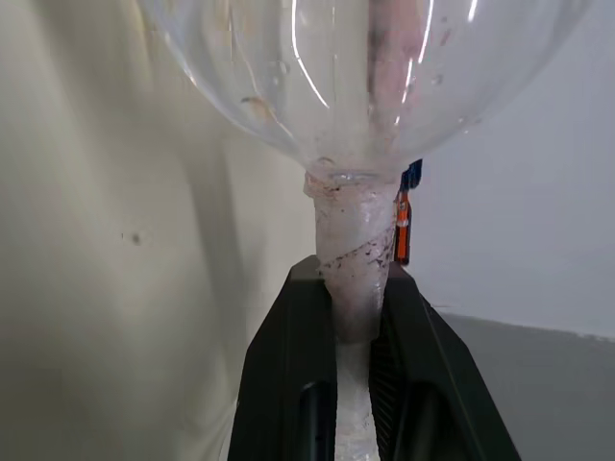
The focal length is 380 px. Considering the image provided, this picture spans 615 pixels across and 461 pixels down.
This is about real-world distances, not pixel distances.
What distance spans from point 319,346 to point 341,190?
0.083 feet

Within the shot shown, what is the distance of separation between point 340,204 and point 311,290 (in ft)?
0.061

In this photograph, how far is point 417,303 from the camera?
0.232ft

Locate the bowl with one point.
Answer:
(356, 77)

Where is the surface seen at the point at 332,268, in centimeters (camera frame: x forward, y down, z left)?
(7.0, 0.6, -0.5)

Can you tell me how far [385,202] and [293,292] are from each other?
0.078 ft

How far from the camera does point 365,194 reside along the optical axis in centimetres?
6.2

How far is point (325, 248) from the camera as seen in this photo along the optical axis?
0.225 feet

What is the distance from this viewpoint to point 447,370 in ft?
0.200

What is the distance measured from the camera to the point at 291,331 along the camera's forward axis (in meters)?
0.063

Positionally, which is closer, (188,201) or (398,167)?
(398,167)

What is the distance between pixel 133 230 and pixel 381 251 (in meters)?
0.053

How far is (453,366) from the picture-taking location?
2.44 inches

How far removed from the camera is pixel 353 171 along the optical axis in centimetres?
6.3

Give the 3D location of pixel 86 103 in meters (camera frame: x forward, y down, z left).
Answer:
(0.072, -0.025, 0.042)

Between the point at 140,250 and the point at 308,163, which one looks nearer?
the point at 308,163

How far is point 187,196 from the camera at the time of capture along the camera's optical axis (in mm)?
95
